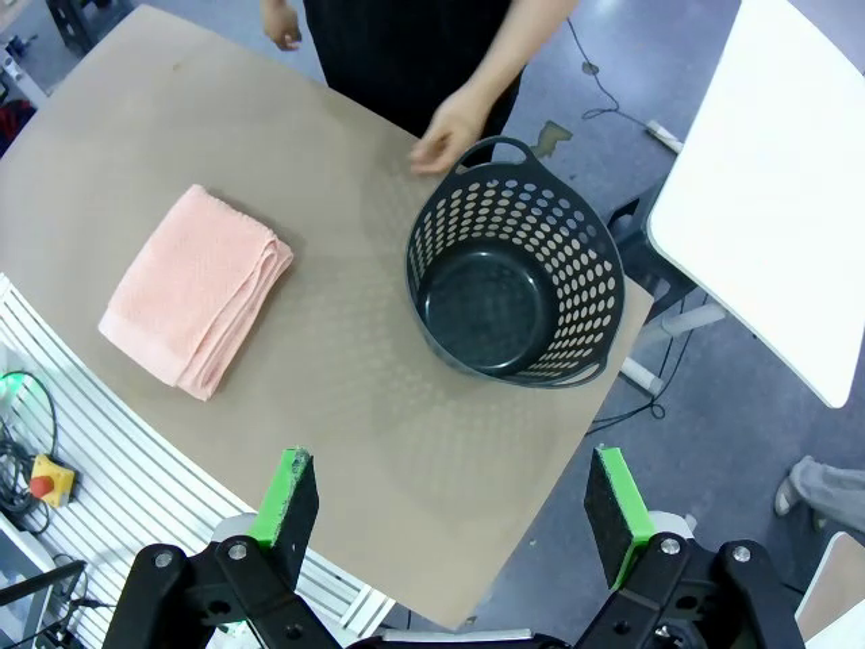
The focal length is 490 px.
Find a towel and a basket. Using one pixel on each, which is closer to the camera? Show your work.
Towel: pixel (181, 311), depth ≈ 60.3 cm
Basket: pixel (515, 276), depth ≈ 71.6 cm
Compare the depths: 60.3 < 71.6
Closer to the camera: towel
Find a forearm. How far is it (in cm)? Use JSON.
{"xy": [530, 23], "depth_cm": 54.3}
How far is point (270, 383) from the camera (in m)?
0.66
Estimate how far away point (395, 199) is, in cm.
72.2
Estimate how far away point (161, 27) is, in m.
0.74
